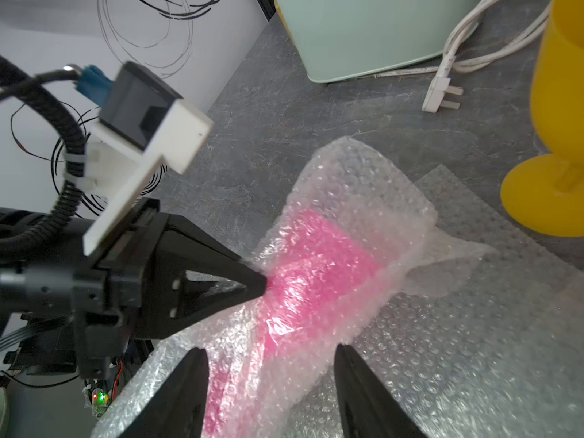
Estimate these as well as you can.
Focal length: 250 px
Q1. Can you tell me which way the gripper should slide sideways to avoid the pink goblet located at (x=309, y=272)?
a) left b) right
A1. a)

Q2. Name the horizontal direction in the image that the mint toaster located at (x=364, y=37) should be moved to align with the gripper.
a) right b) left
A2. b)

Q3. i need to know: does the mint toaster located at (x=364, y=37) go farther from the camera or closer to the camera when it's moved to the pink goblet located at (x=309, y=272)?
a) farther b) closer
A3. b)

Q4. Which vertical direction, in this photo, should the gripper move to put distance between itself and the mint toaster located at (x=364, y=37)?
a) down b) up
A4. a)

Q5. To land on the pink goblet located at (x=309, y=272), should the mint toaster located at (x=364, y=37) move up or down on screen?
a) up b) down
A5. b)

